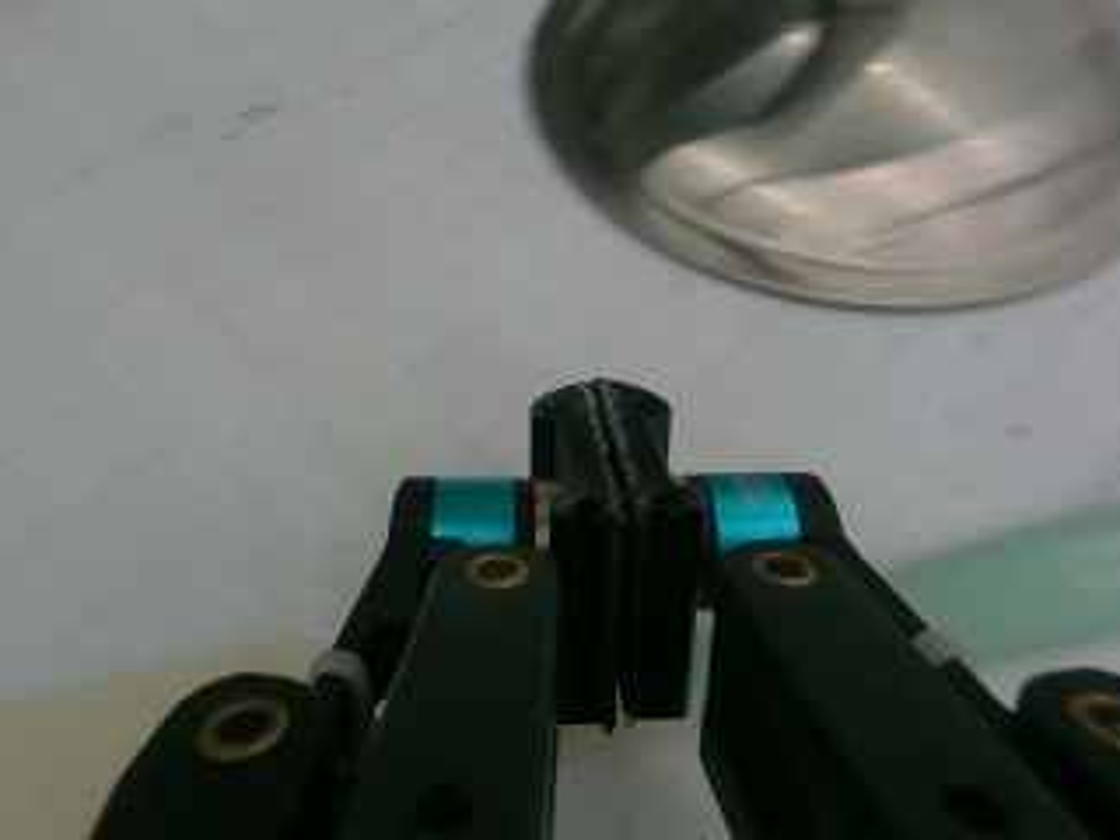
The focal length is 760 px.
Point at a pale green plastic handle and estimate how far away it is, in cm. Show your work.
Location: (1118, 568)
Edges: (1070, 523), (1096, 636)
Apparent size = sqrt((1096 - 1070)**2 + (636 - 523)**2) = 116 px
Real size ~ 1.7 cm
Depth = focal length * real size / apparent size = 760 * 1.7 / 116 = 11.1 cm
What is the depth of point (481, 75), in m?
0.18
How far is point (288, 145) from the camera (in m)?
0.17
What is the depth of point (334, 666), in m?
0.07
